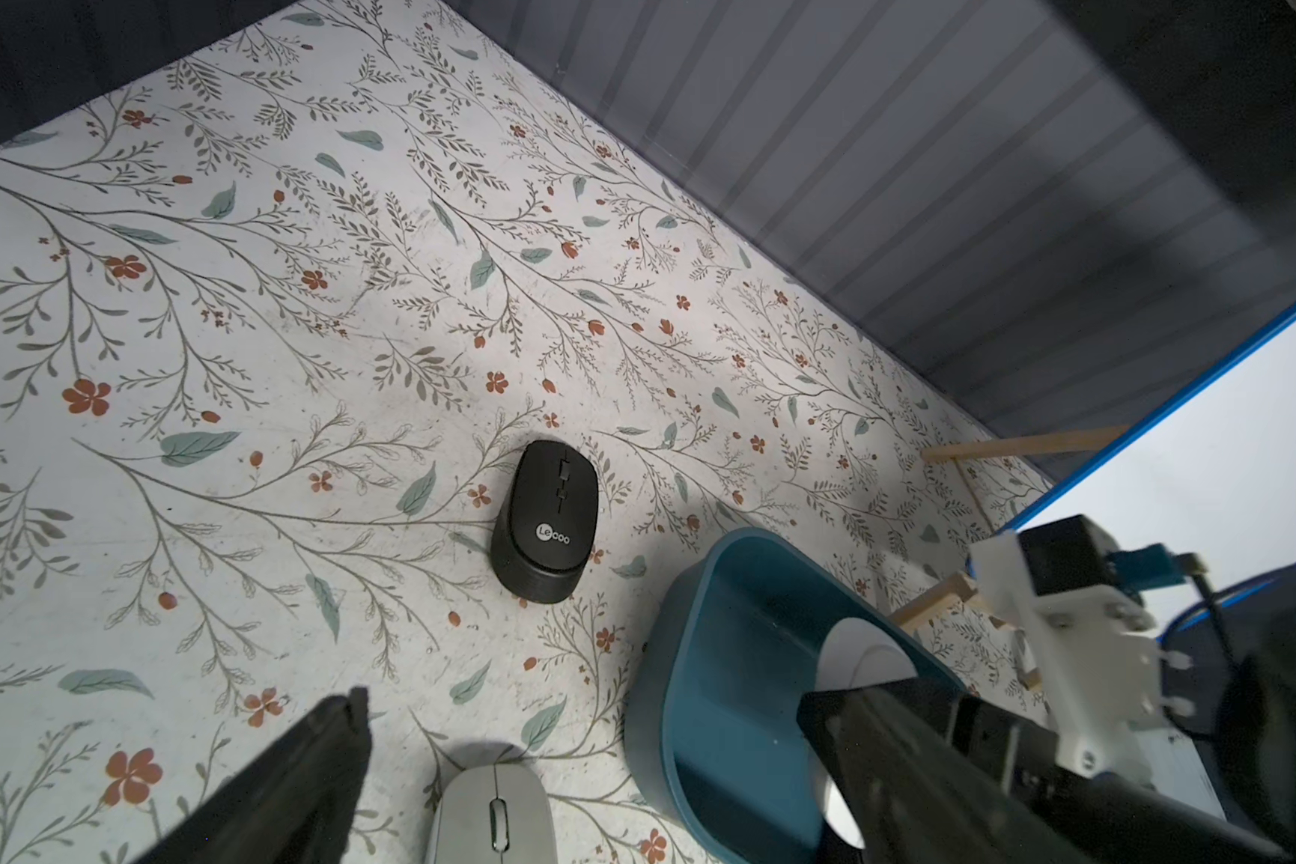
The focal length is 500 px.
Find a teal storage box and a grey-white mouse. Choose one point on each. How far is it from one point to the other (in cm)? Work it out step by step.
Teal storage box: at (716, 749), depth ~ 31.5 cm
Grey-white mouse: at (491, 834), depth ~ 22.2 cm
Gap across the image ~ 12.2 cm
Depth gap = 31.5 - 22.2 = 9.3 cm
Distance = sqrt(gap across the image**2 + depth gap**2) = sqrt(12.2**2 + 9.3**2) = 15.3 cm
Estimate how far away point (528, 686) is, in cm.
28.4
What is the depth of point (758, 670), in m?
0.352
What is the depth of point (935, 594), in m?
0.397
